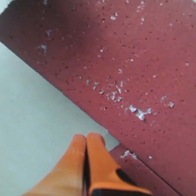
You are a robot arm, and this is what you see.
fingers to the front-row brick @ (140, 180) how far Approx. 6.8 centimetres.
From the tips of the fingers, how far forward along the approach axis is the middle-row brick @ (144, 77)? Approx. 5.4 centimetres.
To line the hand up with the middle-row brick @ (144, 77), how far left or right, and how far up or down? Right: 4.4 centimetres / up: 2.7 centimetres.
